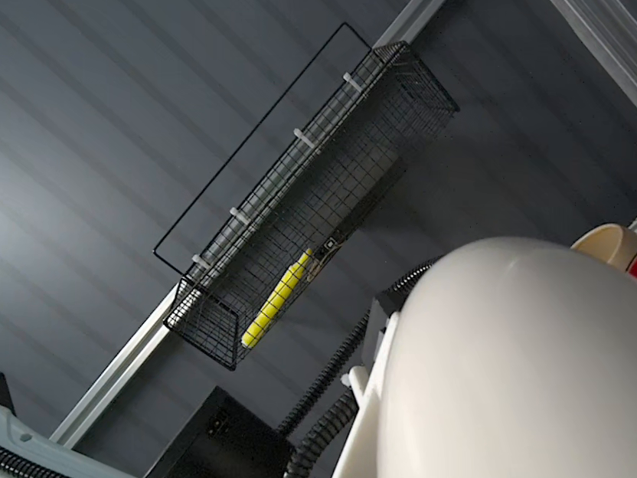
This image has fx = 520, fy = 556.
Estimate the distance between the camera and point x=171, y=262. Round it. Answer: 73 centimetres.
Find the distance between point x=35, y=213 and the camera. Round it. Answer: 74 centimetres.
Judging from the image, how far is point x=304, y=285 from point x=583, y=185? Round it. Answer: 42 centimetres.
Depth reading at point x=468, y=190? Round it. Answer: 69 centimetres.
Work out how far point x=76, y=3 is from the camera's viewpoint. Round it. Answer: 71 centimetres.
